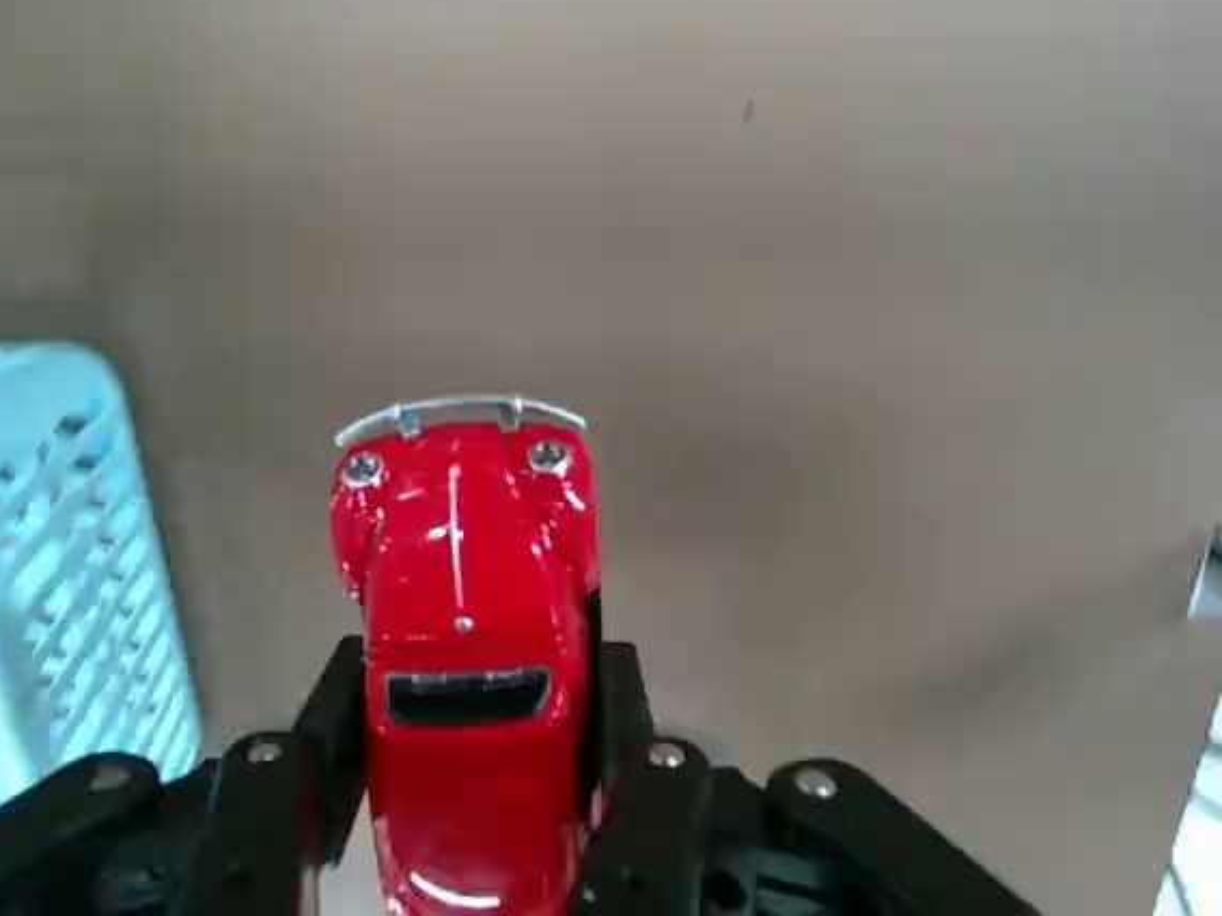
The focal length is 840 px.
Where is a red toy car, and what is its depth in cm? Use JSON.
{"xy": [462, 501], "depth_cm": 14.0}
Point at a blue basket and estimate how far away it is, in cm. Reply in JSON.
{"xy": [11, 645], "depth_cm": 25.8}
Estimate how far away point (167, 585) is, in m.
0.44
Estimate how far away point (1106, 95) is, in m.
0.37
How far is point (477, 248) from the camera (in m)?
0.39
